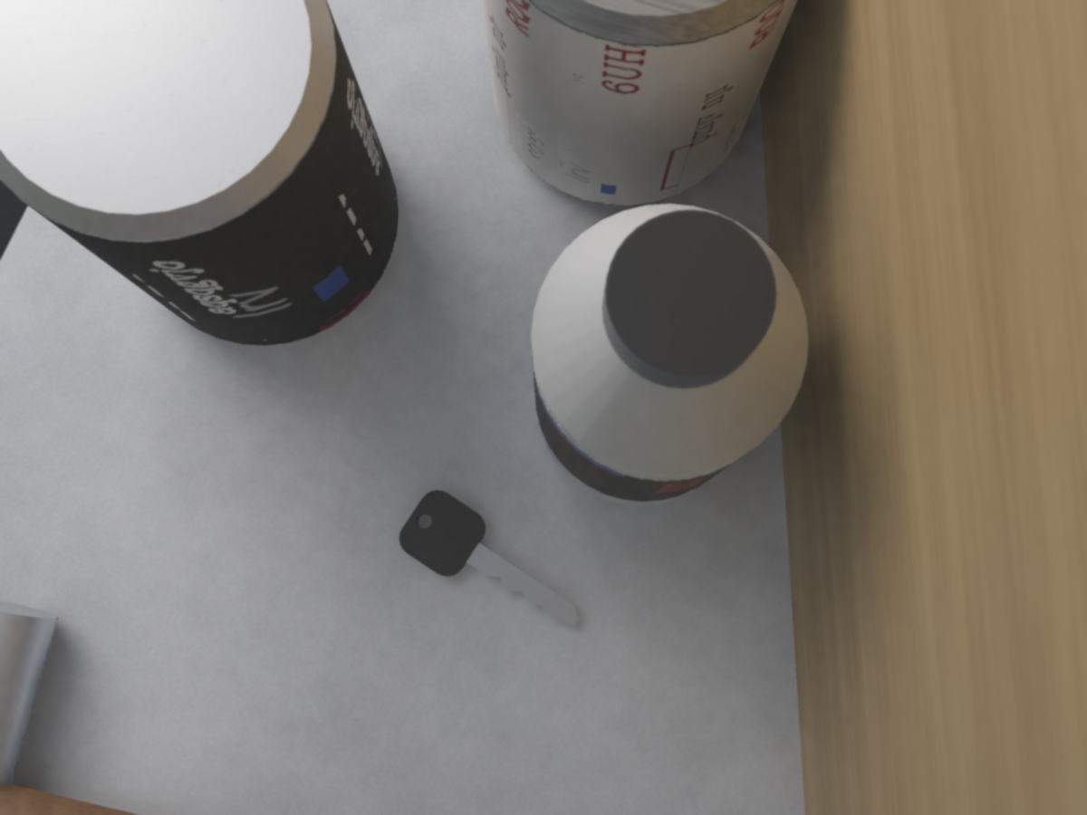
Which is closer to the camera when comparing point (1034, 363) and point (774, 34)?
point (1034, 363)

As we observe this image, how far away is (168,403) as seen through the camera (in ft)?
1.106

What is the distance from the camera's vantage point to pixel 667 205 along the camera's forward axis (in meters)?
0.254

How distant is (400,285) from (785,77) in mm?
118

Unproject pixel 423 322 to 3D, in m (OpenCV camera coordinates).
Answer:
(-0.034, -0.024, 0.340)

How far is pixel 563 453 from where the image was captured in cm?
29.1

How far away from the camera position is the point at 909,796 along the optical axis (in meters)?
0.225

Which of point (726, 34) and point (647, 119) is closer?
point (726, 34)

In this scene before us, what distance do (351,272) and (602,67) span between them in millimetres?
91

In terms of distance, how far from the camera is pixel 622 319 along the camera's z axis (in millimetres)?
212

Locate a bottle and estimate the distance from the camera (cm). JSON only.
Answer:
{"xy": [663, 351], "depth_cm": 21.1}

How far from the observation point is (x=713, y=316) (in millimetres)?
212

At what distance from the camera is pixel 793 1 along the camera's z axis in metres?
0.256

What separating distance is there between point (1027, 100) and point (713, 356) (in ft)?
0.226

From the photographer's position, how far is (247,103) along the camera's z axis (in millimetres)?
234

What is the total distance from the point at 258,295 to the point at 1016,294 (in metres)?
0.178

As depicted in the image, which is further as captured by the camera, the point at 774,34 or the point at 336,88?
the point at 774,34

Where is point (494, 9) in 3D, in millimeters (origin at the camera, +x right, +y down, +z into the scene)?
(-11, -88, 268)
